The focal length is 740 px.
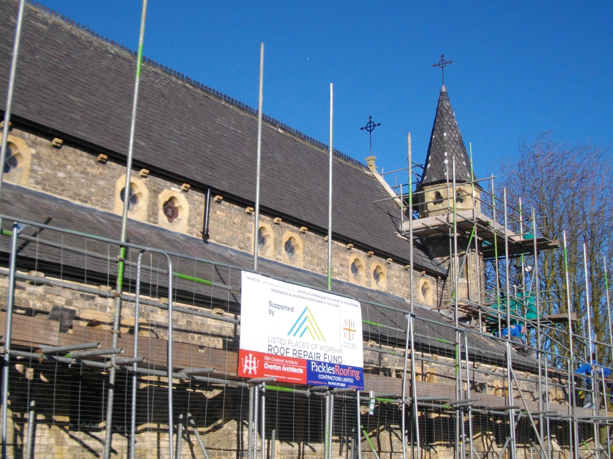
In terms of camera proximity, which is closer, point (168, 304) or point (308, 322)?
point (168, 304)

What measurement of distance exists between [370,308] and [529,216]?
15.2 m

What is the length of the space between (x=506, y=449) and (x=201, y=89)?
42.6 ft

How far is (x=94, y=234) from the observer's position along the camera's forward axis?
35.3 feet

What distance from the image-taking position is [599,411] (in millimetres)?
21776

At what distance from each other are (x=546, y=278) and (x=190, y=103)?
16.6 m

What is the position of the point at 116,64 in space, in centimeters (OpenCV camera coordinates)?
(-479, -415, 1871)

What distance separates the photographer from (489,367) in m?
20.5

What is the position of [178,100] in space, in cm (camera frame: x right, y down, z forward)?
(-343, -345, 1987)

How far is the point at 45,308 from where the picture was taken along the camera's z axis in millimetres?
10673

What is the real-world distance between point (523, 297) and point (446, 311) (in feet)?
9.02

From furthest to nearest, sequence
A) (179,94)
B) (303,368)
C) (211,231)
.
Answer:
(179,94)
(211,231)
(303,368)

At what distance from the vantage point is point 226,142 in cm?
1992

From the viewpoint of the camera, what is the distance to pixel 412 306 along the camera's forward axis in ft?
50.3

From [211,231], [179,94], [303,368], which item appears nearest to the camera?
[303,368]

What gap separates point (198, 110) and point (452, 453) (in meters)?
11.1

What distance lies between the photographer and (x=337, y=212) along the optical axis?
22.1 metres

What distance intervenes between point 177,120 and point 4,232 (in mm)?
9084

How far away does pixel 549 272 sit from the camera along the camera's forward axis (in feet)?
97.2

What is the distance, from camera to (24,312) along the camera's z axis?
407 inches

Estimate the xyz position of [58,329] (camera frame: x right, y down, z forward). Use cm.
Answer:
(-301, 121, 891)

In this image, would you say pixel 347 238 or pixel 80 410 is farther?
pixel 347 238
